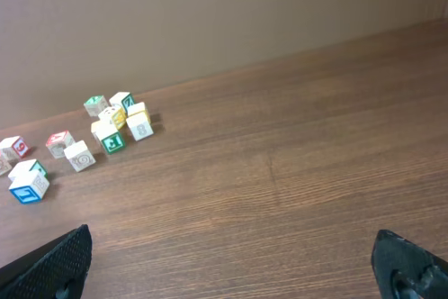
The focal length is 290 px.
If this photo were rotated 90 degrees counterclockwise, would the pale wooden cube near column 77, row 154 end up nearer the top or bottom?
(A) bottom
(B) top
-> (A) bottom
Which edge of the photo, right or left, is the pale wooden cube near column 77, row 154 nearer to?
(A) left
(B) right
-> (A) left
